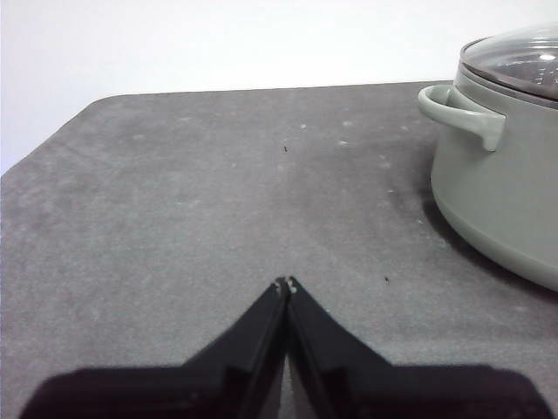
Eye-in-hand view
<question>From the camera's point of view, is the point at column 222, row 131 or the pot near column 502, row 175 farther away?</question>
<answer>point at column 222, row 131</answer>
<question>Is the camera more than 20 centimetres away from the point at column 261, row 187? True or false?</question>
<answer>True.</answer>
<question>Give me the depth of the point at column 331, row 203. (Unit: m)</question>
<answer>0.400</answer>
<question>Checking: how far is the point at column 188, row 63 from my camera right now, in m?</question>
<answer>0.724</answer>
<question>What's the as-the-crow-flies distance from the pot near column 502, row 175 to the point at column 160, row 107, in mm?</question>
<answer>573</answer>
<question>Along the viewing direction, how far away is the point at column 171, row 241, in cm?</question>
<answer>35.6</answer>
